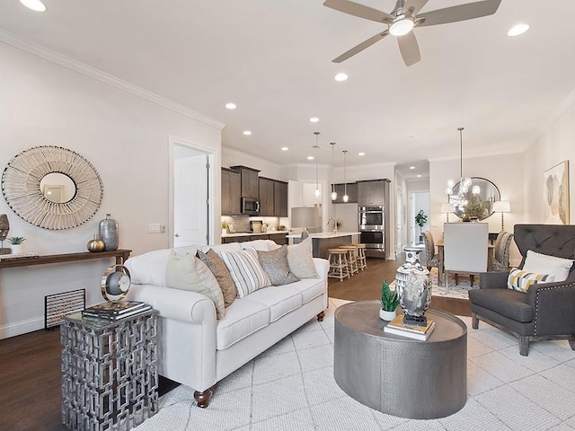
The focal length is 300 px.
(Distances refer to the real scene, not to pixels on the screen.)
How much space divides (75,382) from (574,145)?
5896mm

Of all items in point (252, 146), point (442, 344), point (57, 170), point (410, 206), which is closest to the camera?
point (442, 344)

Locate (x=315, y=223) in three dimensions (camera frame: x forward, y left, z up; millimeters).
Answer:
(5227, -490, -132)

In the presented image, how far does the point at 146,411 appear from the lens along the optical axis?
173 cm

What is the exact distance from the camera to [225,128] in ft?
18.3

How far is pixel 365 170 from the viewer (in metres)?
9.25

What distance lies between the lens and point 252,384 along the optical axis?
2.08 m

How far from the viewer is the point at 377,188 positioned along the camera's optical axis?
345 inches

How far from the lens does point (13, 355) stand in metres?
2.53

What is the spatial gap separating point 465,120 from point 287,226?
4.86 metres

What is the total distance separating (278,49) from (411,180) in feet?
34.5

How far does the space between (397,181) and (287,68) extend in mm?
7957

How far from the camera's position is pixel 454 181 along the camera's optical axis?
7.39 metres

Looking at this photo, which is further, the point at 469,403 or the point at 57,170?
the point at 57,170

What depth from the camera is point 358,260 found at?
766cm

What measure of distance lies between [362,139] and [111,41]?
15.5 feet

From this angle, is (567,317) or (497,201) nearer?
(567,317)

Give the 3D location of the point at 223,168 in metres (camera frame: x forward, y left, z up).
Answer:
(6.27, 1.33, 0.98)

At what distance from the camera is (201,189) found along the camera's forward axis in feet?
16.8

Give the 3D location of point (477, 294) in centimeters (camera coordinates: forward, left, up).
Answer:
(305, -192, -80)

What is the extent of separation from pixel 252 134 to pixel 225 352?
4.65 meters

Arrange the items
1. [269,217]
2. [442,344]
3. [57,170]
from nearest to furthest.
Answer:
[442,344] → [57,170] → [269,217]

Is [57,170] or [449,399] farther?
[57,170]
